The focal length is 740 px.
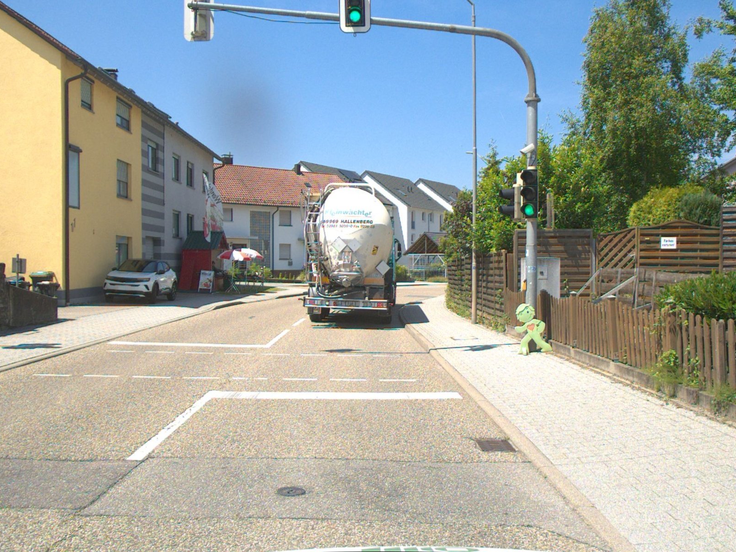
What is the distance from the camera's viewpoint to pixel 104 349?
557 inches

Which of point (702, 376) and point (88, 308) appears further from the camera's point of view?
point (88, 308)

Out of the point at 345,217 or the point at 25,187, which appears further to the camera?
the point at 25,187

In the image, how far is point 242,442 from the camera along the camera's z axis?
6.86m

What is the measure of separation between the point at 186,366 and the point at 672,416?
760 cm

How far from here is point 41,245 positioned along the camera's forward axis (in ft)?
79.2

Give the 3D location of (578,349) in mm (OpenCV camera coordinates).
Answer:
(3268, 1087, 11488)

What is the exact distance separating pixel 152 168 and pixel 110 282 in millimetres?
10464

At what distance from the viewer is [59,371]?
36.7ft

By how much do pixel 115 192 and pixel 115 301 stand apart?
4105mm

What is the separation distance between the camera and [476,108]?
20.0m

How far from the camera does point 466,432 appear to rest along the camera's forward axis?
7186mm

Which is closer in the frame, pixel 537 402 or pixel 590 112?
pixel 537 402

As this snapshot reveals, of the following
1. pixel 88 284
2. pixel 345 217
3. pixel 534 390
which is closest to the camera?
pixel 534 390

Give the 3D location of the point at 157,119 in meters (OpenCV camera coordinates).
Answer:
(-9.36, -6.65, 33.21)

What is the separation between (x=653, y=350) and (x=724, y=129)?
21667mm

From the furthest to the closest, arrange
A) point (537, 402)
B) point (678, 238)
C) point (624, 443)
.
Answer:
1. point (678, 238)
2. point (537, 402)
3. point (624, 443)

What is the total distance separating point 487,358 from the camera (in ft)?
41.8

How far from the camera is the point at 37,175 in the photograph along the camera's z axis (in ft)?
79.0

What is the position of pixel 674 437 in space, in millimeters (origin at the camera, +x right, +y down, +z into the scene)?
(2654, 1332, 6396)

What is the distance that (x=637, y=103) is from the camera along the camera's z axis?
23.6 meters

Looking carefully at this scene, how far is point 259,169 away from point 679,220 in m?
53.8

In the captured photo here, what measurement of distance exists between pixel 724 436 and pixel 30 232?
74.7ft
